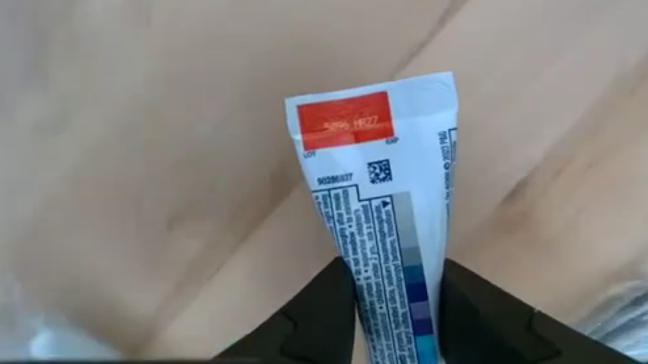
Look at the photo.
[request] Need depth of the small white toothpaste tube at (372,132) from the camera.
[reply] 8.7 centimetres or so.
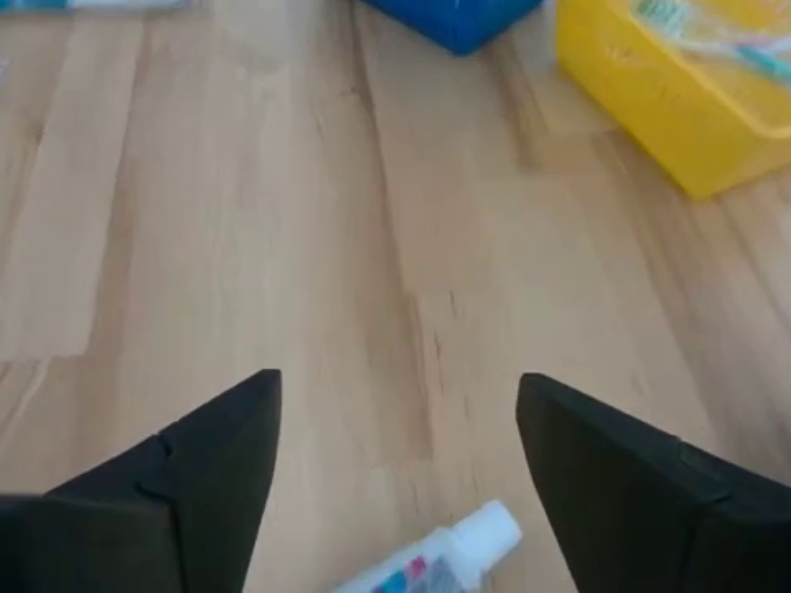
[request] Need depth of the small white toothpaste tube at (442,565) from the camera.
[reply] 16.5 centimetres or so.
